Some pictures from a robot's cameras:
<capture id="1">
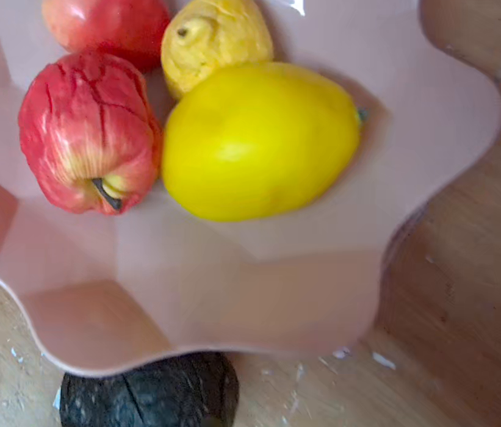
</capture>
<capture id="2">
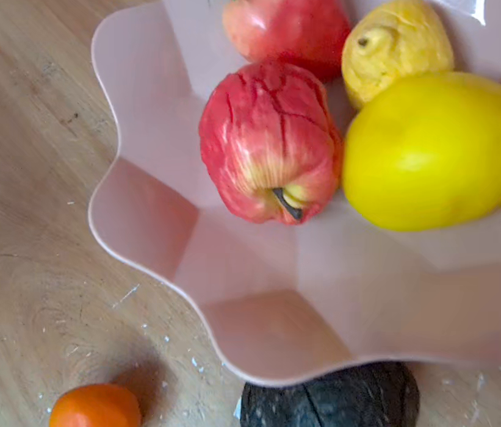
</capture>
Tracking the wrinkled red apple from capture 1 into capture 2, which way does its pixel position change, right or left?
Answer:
right
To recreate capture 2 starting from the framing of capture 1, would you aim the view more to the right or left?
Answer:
left
